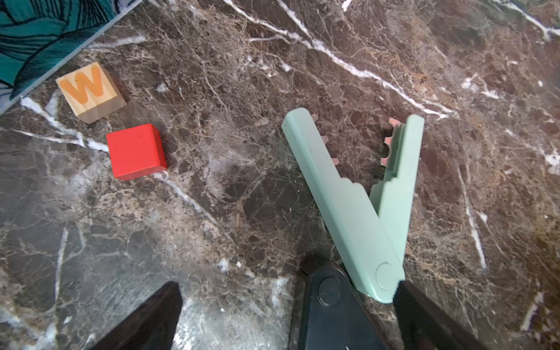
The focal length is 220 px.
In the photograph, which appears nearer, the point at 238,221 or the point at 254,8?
the point at 238,221

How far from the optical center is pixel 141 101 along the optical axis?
17.5 cm

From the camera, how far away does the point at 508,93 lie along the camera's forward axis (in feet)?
0.748

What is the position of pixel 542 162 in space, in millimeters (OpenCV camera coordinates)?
(269, -12, 218)

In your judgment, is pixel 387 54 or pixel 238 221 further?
pixel 387 54

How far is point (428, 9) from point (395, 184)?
7.95 inches

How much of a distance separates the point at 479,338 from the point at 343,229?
0.149 metres

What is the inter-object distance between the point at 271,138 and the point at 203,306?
12.5 cm

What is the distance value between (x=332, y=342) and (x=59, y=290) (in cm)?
17.5

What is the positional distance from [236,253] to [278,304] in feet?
0.151

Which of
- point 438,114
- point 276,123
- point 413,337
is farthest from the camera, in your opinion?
point 438,114

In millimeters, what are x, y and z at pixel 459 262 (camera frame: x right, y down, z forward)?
(154, 70, 188)

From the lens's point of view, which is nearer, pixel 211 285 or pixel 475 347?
pixel 475 347

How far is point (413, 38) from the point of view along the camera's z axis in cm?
22.3

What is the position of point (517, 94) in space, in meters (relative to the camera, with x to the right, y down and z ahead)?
(0.258, -0.081, 0.229)

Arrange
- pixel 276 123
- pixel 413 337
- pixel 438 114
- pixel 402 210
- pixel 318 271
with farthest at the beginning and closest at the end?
pixel 438 114
pixel 276 123
pixel 402 210
pixel 318 271
pixel 413 337

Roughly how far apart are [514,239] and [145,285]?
0.309 meters

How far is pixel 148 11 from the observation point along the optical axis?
189mm

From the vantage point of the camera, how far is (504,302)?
7.37 inches

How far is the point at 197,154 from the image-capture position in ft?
0.571

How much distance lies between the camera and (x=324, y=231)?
17.8cm

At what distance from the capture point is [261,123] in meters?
0.186

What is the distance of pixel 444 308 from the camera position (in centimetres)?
17.9
